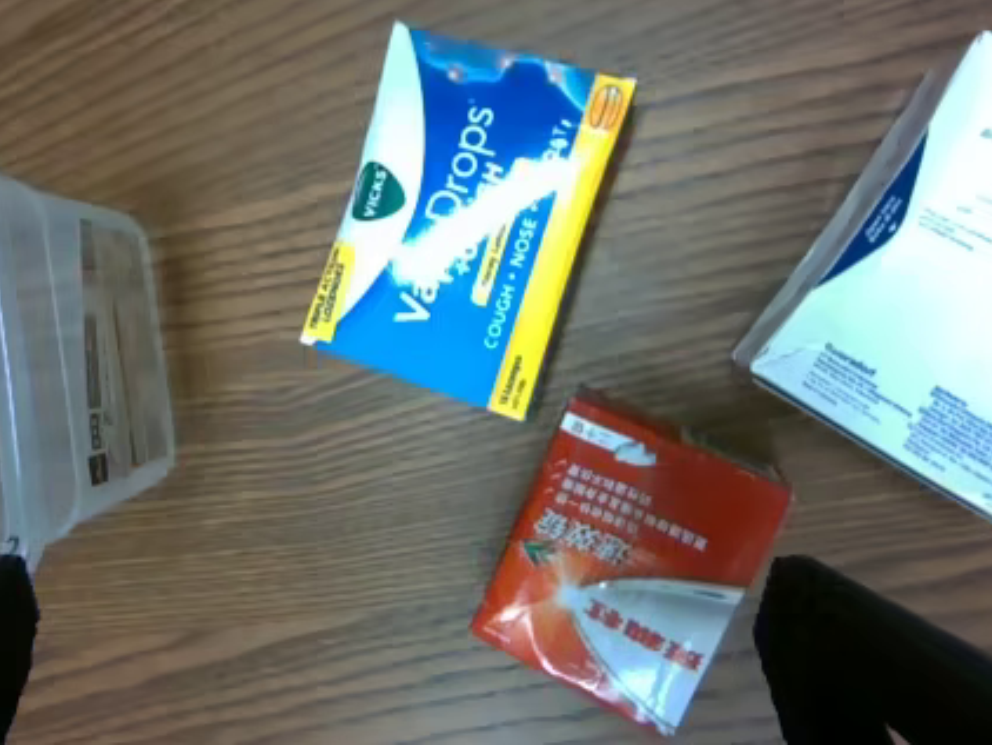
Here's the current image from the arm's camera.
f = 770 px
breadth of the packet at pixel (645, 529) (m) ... 0.068
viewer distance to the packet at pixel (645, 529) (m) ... 0.234
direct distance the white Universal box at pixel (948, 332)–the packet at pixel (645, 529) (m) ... 0.099
